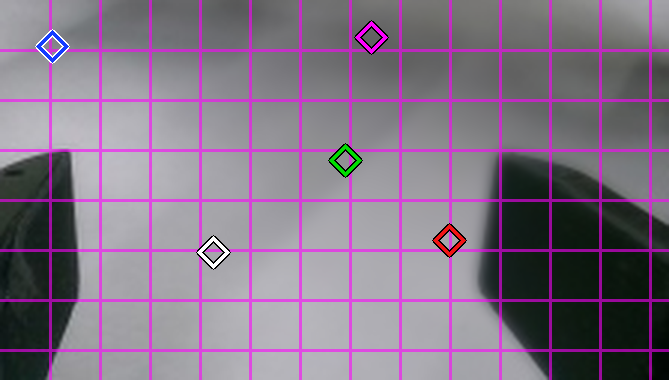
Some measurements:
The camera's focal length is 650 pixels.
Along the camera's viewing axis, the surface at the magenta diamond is 0.283 m out.
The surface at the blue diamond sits 0.208 m from the camera.
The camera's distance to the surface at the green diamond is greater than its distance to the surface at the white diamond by 0.045 m.
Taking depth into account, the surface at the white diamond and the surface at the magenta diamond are 0.136 m apart.
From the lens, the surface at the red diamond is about 0.230 m away.
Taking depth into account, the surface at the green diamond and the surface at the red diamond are 0.045 m apart.
